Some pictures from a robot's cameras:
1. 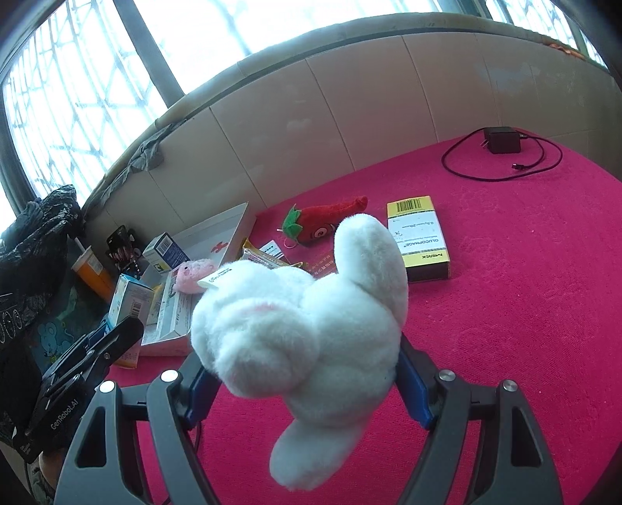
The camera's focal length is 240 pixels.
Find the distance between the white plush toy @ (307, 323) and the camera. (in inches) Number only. 3
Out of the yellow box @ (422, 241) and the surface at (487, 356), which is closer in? surface at (487, 356)
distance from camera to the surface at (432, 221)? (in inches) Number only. 9
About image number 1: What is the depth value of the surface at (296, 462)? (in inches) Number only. 3
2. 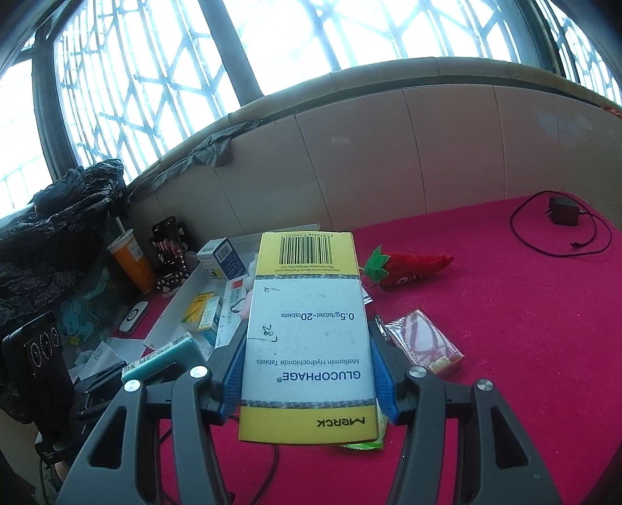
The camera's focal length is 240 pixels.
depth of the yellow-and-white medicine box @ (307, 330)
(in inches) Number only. 4
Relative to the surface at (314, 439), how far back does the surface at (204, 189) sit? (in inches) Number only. 16
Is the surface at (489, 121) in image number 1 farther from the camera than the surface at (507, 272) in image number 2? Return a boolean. true
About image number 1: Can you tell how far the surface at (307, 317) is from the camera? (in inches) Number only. 3
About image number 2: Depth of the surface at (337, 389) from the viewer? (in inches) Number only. 3
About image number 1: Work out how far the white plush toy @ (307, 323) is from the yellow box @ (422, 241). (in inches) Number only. 7
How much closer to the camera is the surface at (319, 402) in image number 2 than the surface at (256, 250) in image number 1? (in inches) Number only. 7
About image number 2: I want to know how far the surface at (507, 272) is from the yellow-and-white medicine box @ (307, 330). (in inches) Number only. 12
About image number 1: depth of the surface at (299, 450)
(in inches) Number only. 3
